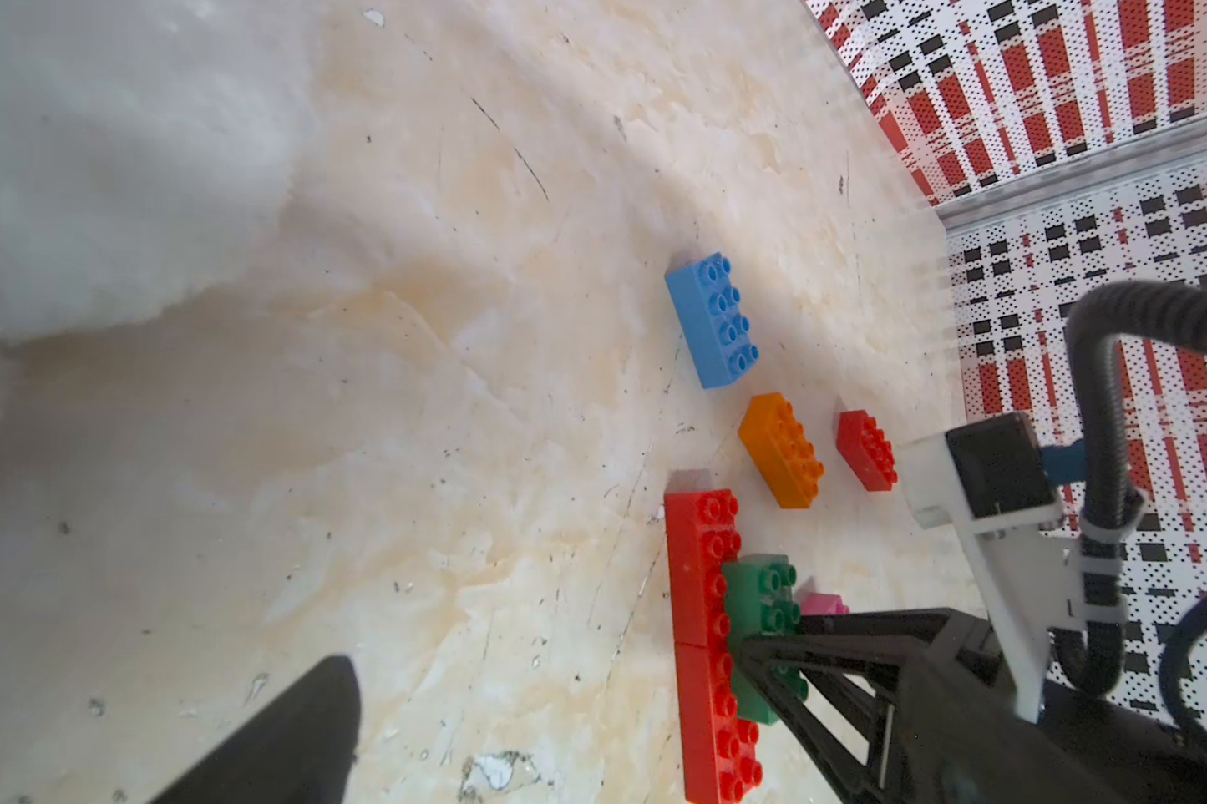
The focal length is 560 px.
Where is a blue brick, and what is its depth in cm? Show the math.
Pixel: (724, 354)
Edge pixels: (695, 263), (735, 381)
Size in pixels = √((735 - 695)² + (381 - 263)²) = 125 px
Physical size ≈ 6.2 cm
Depth = focal length · physical size / size in pixels = 560 · 6.2 / 125 = 27.8 cm
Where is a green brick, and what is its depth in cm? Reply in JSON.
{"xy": [763, 611], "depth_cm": 25.5}
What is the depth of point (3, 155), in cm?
7.6
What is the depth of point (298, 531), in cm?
15.7
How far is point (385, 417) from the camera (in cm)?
18.0
